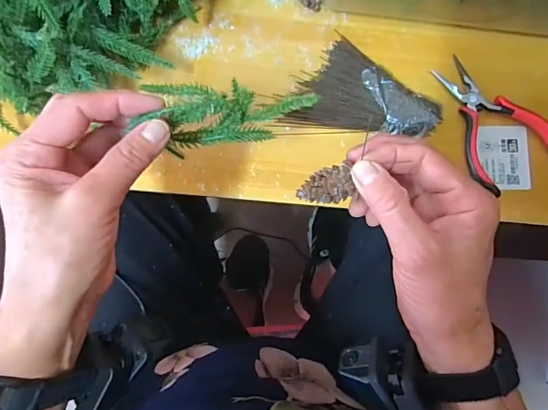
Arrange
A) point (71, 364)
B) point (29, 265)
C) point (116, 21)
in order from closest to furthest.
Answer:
point (29, 265)
point (71, 364)
point (116, 21)

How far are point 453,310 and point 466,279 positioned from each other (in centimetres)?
1.7

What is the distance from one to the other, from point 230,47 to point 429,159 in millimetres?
230

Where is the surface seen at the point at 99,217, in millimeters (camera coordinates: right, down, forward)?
(-87, 6, 212)

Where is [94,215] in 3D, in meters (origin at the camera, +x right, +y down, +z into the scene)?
(-0.089, 0.004, 0.211)

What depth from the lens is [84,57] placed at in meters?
0.315

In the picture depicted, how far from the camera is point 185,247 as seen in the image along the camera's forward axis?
0.475 metres

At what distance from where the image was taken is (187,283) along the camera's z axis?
0.466 m

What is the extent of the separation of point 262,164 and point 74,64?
0.168 meters

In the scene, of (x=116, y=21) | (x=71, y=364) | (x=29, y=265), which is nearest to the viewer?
(x=29, y=265)

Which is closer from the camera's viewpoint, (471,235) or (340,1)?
(471,235)

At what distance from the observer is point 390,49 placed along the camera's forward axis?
37.6 centimetres

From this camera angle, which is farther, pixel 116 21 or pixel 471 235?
pixel 116 21

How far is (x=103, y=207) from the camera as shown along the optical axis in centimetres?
21.4

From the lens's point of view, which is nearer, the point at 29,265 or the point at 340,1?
the point at 29,265

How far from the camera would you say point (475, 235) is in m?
0.213

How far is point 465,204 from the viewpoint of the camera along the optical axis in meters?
0.219

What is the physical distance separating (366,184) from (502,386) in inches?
5.23

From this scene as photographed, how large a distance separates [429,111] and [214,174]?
197 mm

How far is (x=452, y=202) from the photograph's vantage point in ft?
0.731

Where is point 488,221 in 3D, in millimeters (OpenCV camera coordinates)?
(116, 8, 217)

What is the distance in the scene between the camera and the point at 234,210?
873mm
